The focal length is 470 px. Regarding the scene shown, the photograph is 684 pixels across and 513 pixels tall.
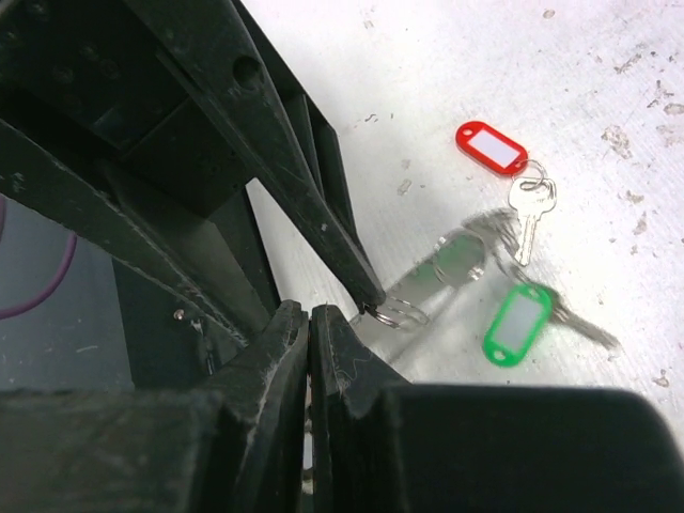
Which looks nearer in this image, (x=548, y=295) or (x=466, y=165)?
(x=548, y=295)

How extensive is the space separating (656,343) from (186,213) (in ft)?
0.758

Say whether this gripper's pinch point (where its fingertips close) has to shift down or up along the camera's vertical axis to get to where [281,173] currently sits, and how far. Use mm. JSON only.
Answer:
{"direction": "up", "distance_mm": 42}

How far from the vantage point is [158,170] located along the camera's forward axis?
0.160 m

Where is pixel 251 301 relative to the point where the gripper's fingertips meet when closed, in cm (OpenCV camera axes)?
(-2.2, -0.2, 1.6)

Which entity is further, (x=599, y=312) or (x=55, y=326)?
(x=55, y=326)

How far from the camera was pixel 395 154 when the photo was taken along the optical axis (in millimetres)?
317

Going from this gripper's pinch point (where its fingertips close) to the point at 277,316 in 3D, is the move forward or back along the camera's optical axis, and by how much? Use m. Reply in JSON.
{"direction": "back", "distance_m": 0.024}

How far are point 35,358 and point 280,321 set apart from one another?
381 mm

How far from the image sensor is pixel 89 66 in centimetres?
12.6

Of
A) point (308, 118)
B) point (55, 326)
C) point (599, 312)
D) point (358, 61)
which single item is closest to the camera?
point (308, 118)

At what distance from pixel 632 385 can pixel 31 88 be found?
27.7 cm

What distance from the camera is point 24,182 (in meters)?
0.122

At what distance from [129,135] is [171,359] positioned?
23.1 centimetres

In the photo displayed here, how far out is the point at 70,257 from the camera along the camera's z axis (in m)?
0.411

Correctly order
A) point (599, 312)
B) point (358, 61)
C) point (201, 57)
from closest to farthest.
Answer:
point (201, 57)
point (599, 312)
point (358, 61)

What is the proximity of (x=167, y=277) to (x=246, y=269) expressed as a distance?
0.198 meters

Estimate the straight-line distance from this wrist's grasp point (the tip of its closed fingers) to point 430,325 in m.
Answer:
0.146

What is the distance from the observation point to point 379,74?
0.340m

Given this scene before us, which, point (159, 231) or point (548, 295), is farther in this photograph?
point (548, 295)

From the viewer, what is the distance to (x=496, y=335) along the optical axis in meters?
0.261

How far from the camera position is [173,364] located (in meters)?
0.335

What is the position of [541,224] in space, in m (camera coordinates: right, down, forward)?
(0.114, -0.018, 0.271)

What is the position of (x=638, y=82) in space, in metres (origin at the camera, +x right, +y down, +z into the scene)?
(0.170, -0.100, 0.272)

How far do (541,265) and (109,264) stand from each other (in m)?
0.336

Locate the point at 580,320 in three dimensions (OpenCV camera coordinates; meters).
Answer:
(0.126, 0.033, 0.250)

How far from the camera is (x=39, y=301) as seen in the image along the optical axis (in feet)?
1.346
